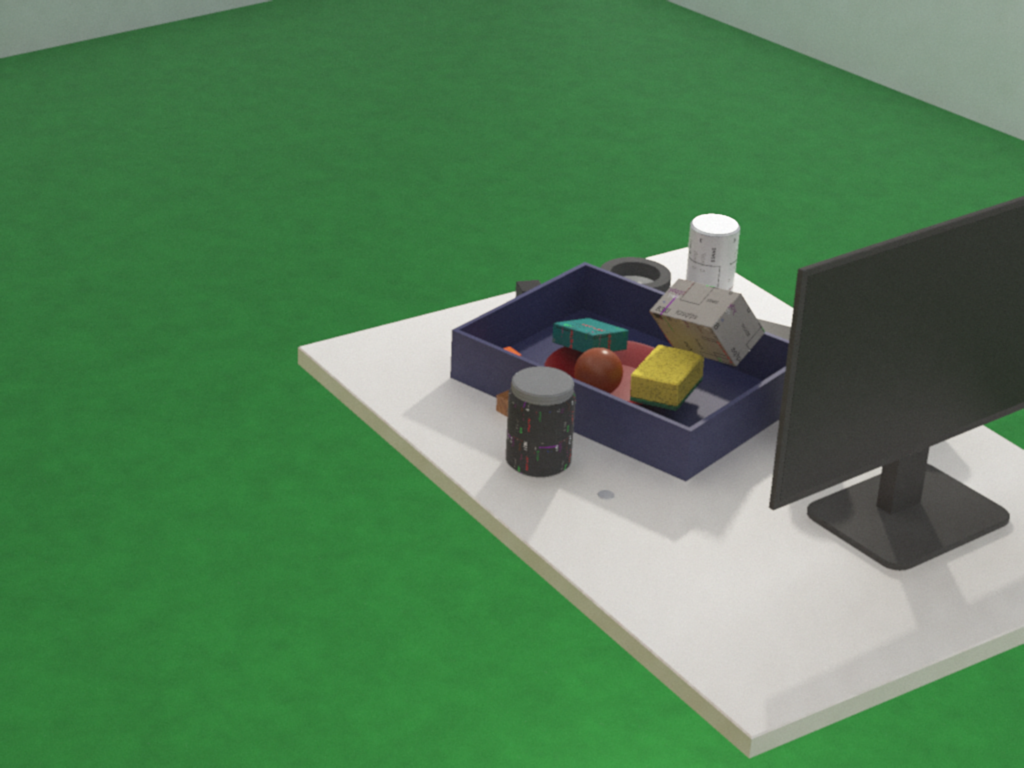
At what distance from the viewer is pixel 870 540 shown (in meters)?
2.548

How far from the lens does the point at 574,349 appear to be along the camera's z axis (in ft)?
9.469

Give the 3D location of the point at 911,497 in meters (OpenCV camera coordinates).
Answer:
(0.503, 0.143, 2.614)

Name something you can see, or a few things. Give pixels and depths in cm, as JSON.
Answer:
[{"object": "sponge", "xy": [666, 377], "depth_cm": 277.0}, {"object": "monitor", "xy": [902, 382], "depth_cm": 248.1}]

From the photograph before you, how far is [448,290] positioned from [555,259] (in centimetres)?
32.3

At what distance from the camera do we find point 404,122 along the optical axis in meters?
5.844

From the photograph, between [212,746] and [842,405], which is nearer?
[842,405]

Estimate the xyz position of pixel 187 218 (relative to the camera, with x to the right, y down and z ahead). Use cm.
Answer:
(-81.5, -41.6, 521.9)

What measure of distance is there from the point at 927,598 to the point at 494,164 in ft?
10.840

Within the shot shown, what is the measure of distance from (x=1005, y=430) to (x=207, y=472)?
169.6cm

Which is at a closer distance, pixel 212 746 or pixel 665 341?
pixel 665 341

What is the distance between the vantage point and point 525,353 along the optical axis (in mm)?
2950

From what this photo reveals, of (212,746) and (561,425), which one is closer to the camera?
(561,425)

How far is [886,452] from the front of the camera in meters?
2.521

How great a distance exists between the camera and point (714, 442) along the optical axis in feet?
8.839

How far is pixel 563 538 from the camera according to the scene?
8.332 feet

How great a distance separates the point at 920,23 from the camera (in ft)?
20.006

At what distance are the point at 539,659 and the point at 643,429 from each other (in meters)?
1.078
